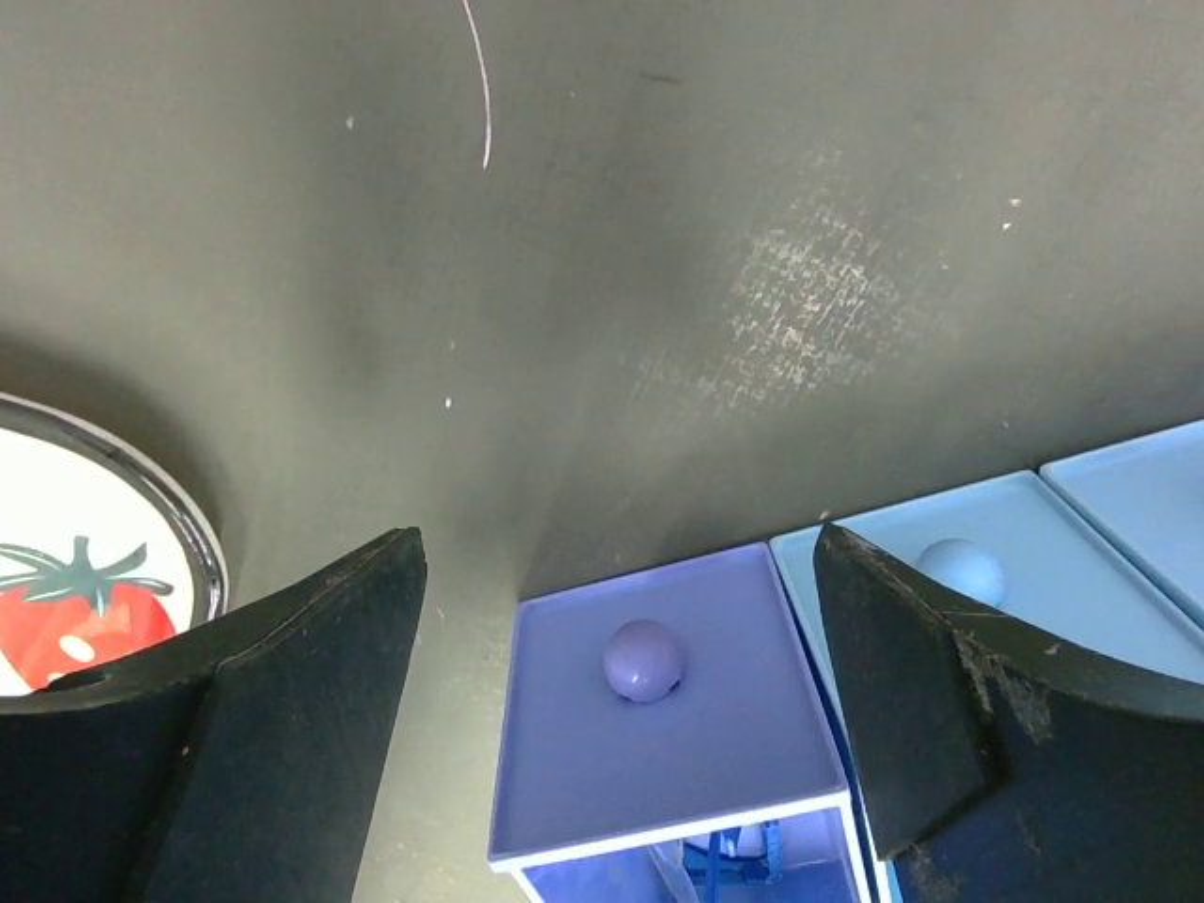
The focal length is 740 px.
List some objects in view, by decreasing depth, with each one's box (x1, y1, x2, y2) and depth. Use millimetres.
- blue plastic clip: [683, 820, 784, 903], 281 mm
- round tomato tin lid: [0, 393, 228, 696], 188 mm
- light blue drawer box: [1040, 421, 1204, 626], 178 mm
- purple plastic drawer box: [489, 544, 869, 903], 156 mm

